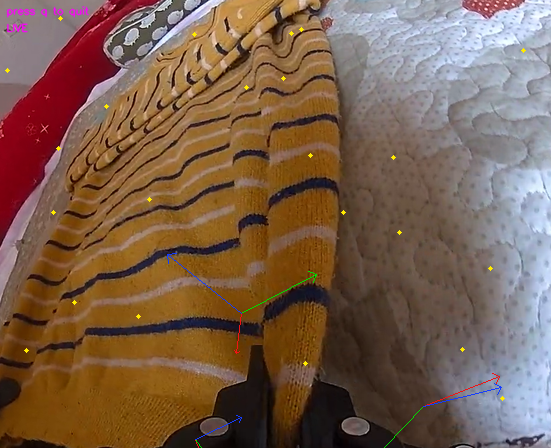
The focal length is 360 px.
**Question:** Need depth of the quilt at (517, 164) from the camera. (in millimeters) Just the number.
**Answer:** 110

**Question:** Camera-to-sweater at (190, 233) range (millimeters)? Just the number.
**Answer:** 193

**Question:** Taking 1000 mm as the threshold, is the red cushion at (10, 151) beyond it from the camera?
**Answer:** No

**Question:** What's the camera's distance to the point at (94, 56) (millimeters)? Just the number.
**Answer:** 838

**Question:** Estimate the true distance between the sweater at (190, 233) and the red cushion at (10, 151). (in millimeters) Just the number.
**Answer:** 820

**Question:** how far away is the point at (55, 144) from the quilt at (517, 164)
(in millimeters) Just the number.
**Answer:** 961

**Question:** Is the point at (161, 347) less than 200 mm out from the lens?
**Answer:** Yes

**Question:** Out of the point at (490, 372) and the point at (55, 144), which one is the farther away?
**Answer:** point at (55, 144)

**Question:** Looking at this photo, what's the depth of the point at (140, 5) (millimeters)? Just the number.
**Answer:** 1003

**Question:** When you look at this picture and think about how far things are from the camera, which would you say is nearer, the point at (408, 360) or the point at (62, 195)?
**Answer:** point at (408, 360)

